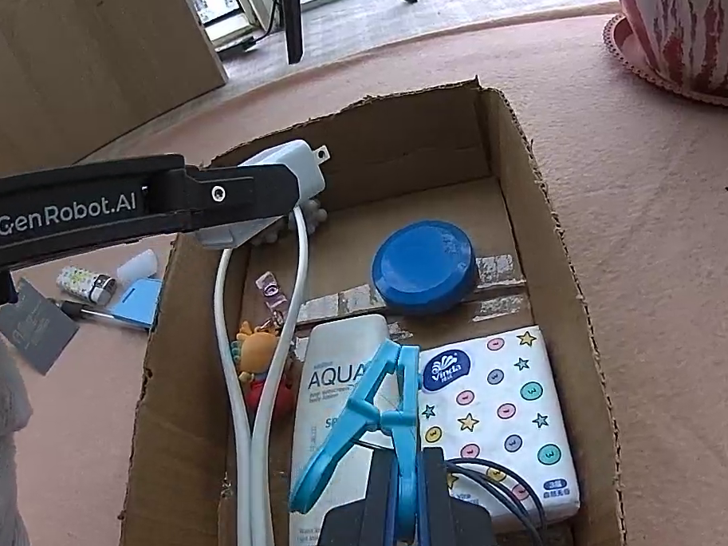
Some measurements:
In the picture, if the tissue pack at x=500, y=405 slid a little to the right, would the sideways gap between the tissue pack at x=500, y=405 and the sunscreen bottle at x=332, y=389 widen?
yes
If you number the objects in this photo along a horizontal line so that the tissue pack at x=500, y=405 gets a smaller number than the sunscreen bottle at x=332, y=389, do you start counting from the left or right?
right
